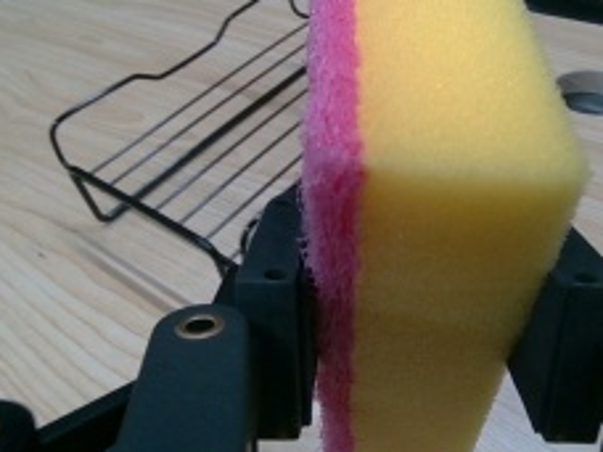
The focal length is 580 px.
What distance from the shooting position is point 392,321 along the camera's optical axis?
7.5 cm

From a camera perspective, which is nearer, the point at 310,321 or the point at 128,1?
the point at 310,321

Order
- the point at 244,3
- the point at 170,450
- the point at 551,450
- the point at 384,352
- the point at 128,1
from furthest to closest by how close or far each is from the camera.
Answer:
1. the point at 128,1
2. the point at 244,3
3. the point at 551,450
4. the point at 384,352
5. the point at 170,450

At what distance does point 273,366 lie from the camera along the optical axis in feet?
0.254

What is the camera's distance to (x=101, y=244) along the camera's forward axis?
0.325 meters

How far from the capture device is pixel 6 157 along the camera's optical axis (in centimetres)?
39.8

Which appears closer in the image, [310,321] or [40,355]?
[310,321]

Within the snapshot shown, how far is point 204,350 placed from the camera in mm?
67

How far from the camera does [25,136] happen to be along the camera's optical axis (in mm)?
413

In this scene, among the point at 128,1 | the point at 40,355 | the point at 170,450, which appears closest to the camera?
the point at 170,450

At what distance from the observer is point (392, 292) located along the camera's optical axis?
2.79 inches

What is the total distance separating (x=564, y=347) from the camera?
0.071m

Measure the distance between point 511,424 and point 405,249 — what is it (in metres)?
0.183

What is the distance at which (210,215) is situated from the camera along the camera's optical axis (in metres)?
0.328

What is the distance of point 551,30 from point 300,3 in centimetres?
20.8

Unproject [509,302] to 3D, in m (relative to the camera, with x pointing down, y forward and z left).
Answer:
(0.010, 0.073, -0.027)

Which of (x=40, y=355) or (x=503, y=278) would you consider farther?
(x=40, y=355)

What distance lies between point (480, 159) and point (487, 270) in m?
0.016

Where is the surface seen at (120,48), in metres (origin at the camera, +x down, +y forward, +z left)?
(-0.144, 0.480, 0.145)

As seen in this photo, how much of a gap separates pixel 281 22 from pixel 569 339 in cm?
44.2

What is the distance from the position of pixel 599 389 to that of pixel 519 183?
33mm

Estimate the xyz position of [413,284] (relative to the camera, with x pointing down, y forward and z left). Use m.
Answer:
(0.007, 0.070, -0.014)

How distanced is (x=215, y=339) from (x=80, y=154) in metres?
0.349
